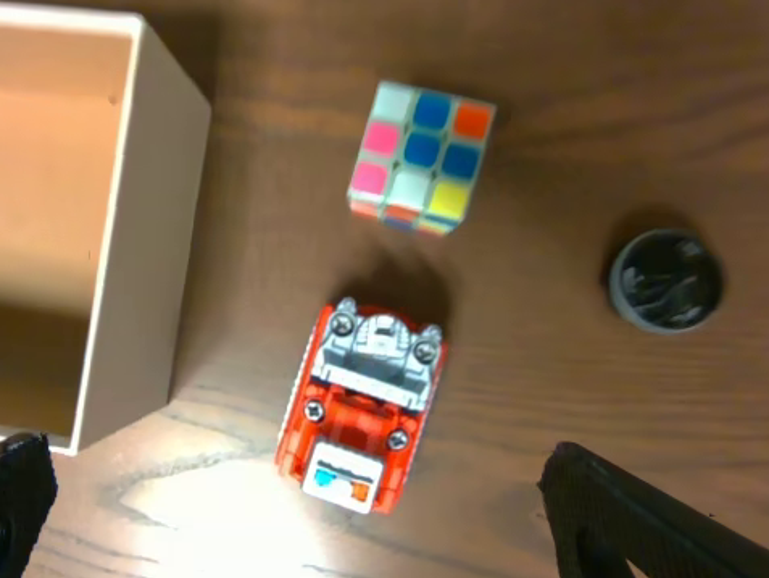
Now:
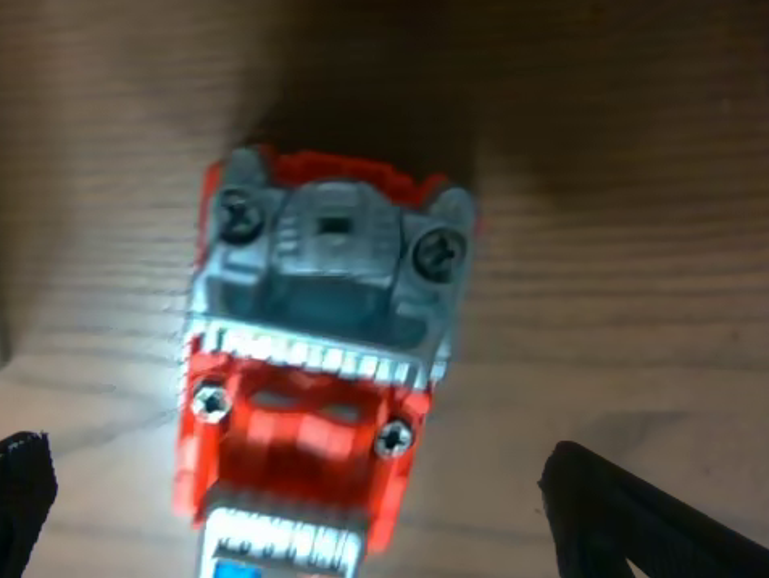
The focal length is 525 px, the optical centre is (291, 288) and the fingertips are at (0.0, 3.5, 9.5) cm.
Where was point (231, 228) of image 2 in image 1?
[337, 329]
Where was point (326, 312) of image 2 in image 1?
[374, 372]
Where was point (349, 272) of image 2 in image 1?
[386, 354]
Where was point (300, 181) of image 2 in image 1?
[370, 314]
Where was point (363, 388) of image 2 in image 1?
[387, 407]
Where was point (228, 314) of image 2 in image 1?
[332, 364]
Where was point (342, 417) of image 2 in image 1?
[377, 416]
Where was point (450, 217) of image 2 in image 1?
[431, 337]
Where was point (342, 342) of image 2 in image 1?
[381, 382]
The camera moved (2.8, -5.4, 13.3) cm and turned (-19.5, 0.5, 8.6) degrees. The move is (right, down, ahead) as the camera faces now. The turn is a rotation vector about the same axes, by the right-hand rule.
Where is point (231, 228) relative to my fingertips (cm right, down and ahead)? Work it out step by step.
Match in image 1: (337, 329)
Lens distortion: small
Without the rotation = (337, 329) rotated by (19.5, -0.5, -8.6) degrees = (326, 140)
Parallax in x = 326 - 231 = 95 px
Pixels from centre = 326 - 291 = 35 px
Depth = (focal length · move right - pixels from centre · move ahead) / parallax = (525 · 2.8 - 35 · 13.3) / 95 = (1470 - 465.5) / 95 = 1004.5 / 95 = 10.6 cm
Right of the camera = (x - centre x) · depth / focal length = (231 - 291) · 10.6 / 525 = -1.2 cm
Down from the camera = (y - centre y) · depth / focal length = (228 - 288) · 10.6 / 525 = -1.2 cm
Offset = (right, down, depth) - fingertips = (-1.2, -1.2, 10.6) - (0.0, 3.5, 9.5) = (-1.2, -4.7, 1.1) cm
Would the fingertips close on that exact spot? no
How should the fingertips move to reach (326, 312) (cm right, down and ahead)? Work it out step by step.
Match in image 1: (374, 372)
Lens distortion: small
Without the rotation = (374, 372) rotated by (19.5, -0.5, -8.6) degrees = (368, 179)
Parallax in y = 179 - 312 = -133 px
Pixels from centre = 179 - 288 = -109 px
Depth = (focal length · move down - pixels from centre · move ahead) / parallax = (525 · (-5.4) - (-109) · 13.3) / (-133) = (-2835 - (-1449.7)) / (-133) = -1385.3 / (-133) = 10.4 cm
Right of the camera = (x - centre x) · depth / focal length = (326 - 291) · 10.4 / 525 = 0.7 cm
Down from the camera = (y - centre y) · depth / focal length = (312 - 288) · 10.4 / 525 = 0.5 cm
Offset = (right, down, depth) - fingertips = (0.7, 0.5, 10.4) - (0.0, 3.5, 9.5) = (0.7, -3.0, 0.9) cm
Would the fingertips close on that exact spot? no
